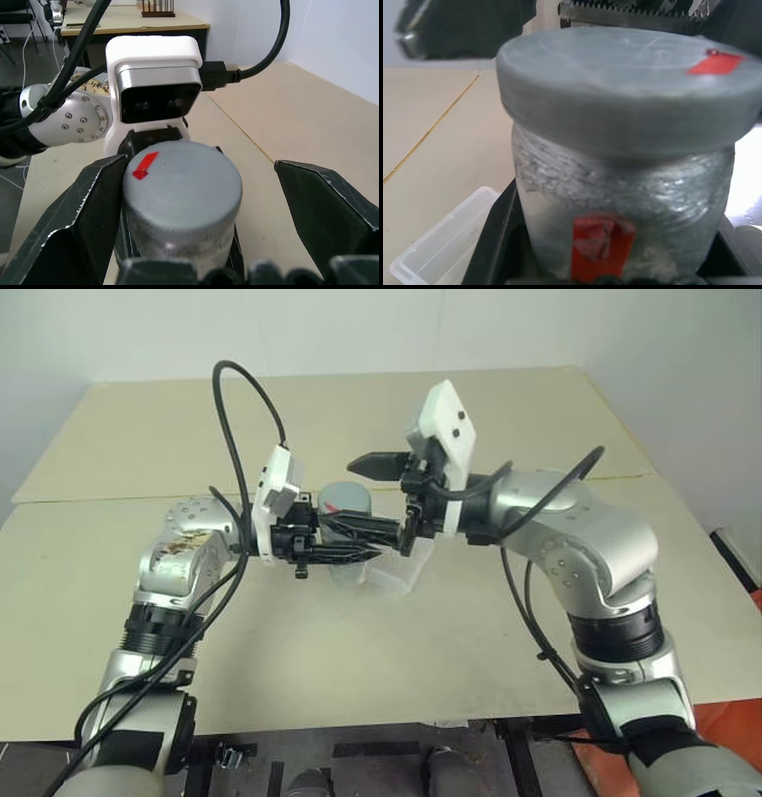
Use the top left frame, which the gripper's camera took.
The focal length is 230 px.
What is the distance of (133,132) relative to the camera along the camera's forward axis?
0.15 m

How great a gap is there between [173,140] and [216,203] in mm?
74

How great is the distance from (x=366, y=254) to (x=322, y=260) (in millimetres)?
15

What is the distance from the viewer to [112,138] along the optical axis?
5.89 inches

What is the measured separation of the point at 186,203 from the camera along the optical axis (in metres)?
0.08

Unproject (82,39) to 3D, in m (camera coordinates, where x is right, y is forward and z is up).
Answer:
(-0.053, 0.119, 0.053)

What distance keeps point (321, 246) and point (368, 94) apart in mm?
717

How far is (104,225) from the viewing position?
6.9 cm

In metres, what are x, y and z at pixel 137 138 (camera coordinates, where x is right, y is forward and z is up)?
(-0.030, 0.145, 0.002)

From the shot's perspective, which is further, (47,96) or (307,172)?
(47,96)

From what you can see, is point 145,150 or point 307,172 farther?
point 145,150

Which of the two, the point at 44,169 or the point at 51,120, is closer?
the point at 51,120

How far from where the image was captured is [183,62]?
11.8 cm

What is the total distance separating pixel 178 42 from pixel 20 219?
0.31 metres

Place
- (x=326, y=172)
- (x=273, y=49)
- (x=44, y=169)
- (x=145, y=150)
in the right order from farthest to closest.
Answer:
(x=44, y=169) → (x=273, y=49) → (x=145, y=150) → (x=326, y=172)

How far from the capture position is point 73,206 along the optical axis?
6.1 cm

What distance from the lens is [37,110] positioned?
0.15 metres

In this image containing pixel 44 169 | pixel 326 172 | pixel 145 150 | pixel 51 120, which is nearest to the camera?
pixel 326 172

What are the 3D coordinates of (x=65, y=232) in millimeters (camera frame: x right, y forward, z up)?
(-29, 56, -21)

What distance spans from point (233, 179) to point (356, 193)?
39 millimetres

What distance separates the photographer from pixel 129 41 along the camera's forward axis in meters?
0.11

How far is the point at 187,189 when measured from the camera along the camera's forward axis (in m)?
0.09

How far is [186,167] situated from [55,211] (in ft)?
0.16
